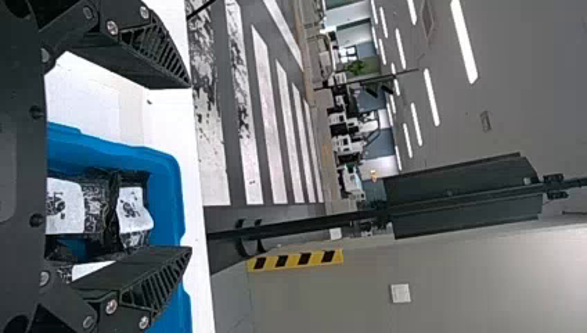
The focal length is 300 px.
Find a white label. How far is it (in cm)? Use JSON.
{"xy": [65, 211], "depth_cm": 30.3}
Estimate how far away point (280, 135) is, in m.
4.06
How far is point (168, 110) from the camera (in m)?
0.57
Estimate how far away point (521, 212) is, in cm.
145.6
